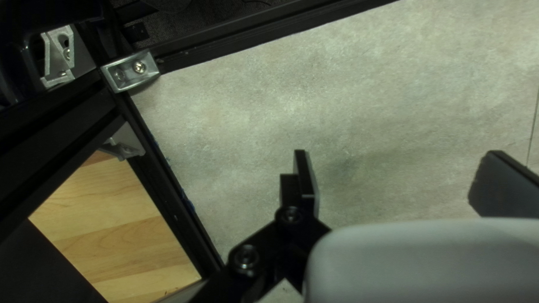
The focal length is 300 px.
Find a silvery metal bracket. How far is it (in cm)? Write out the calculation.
Pixel: (129, 70)
Edges: (107, 81), (155, 61)
Size in pixels = sqrt((155 - 107)**2 + (81 - 61)**2) = 52 px
Actual size ~ 3.5 cm
Depth = focal length * actual size / size in pixels = 300 * 3.5 / 52 = 20.2 cm
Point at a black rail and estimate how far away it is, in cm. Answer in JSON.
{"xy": [276, 28], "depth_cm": 20.9}
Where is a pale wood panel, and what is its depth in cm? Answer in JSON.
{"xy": [124, 225], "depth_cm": 29.9}
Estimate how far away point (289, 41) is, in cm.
21.3
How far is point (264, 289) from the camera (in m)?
0.100
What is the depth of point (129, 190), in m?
0.277
